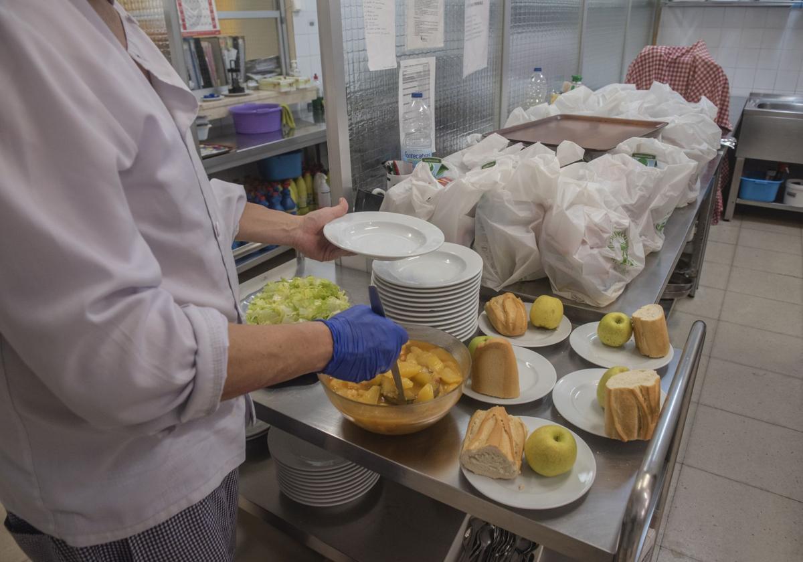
Give me the width of the glass bowl, please. In centimetres, please.
23 cm
Quick check: width of the white plastic bag at pixel x=589, y=243 (centimetres)?
29 cm
What's your best estimate of how long the metal baking tray is (centimetres)?
55 cm
